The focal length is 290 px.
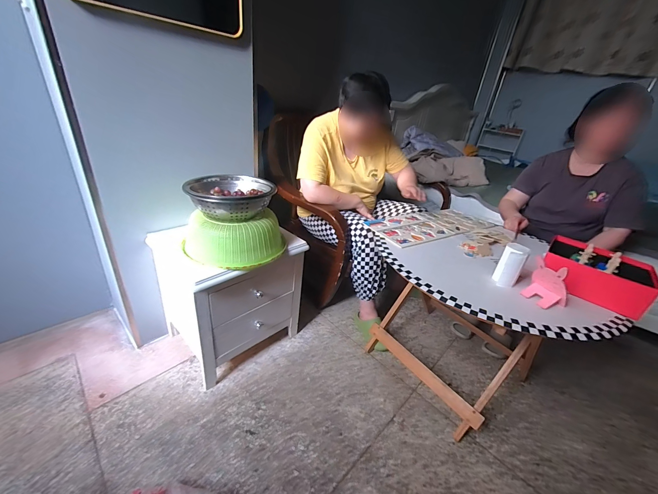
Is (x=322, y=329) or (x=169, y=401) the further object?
(x=322, y=329)

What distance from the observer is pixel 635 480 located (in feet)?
3.073

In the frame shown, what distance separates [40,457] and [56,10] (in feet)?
4.044

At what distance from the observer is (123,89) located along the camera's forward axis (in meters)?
0.919

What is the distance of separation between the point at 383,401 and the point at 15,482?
1.116m

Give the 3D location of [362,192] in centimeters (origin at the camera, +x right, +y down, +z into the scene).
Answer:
(17.0, -27.2, 143.9)

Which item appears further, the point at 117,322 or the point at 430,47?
the point at 430,47

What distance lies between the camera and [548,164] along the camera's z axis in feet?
4.439

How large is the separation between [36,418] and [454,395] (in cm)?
139.6

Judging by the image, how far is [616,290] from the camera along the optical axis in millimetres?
766

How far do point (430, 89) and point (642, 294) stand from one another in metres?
2.240

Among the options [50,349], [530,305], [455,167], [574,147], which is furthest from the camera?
[455,167]

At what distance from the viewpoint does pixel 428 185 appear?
1.950 meters

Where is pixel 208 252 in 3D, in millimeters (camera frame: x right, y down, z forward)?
(-376, 18, 887)

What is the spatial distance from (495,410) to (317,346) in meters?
0.744

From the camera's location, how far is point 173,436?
2.974ft

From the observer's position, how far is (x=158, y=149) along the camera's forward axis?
1095mm

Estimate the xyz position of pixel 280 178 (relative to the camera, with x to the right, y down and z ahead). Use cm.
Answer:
(-25.5, -36.3, 151.3)

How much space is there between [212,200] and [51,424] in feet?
2.920

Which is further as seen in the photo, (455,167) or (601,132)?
(455,167)

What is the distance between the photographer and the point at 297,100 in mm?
1386

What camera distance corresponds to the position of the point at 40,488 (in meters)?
0.780

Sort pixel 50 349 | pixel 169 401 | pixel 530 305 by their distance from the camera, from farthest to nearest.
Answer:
pixel 50 349
pixel 169 401
pixel 530 305
